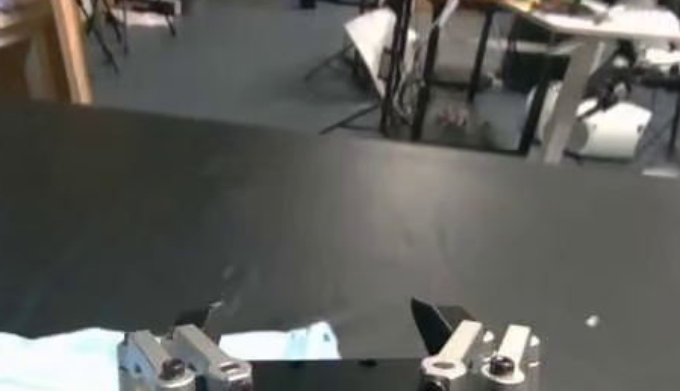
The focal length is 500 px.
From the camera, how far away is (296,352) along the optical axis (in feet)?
0.930

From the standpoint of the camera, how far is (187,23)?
449.4 cm

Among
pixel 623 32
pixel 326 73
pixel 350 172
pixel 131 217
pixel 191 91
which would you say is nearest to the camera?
pixel 131 217

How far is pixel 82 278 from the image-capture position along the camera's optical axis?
0.321 meters

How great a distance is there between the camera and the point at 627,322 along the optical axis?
34.6cm

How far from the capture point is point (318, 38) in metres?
4.392

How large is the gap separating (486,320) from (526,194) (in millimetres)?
190

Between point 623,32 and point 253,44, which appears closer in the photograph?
point 623,32

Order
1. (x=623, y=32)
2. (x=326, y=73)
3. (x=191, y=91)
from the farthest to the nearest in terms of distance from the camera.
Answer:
(x=326, y=73), (x=191, y=91), (x=623, y=32)

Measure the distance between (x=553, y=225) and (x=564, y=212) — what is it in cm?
2.8

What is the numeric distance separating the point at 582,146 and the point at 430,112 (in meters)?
0.797

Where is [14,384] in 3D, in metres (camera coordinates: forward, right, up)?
(0.228, -0.159, -0.092)

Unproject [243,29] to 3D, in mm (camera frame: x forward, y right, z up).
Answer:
(4448, -883, 1501)

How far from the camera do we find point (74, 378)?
23.7cm

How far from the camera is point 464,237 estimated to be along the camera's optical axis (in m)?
0.412

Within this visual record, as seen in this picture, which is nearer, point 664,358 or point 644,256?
point 664,358

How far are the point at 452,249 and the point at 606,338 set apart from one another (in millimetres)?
116

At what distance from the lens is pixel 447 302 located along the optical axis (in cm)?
34.2

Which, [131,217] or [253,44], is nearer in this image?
[131,217]

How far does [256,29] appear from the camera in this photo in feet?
14.715

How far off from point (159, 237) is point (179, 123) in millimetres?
219

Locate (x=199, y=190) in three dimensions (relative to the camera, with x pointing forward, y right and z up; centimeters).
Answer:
(43.2, -12.5, 0.5)

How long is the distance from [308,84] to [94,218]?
118.31 inches
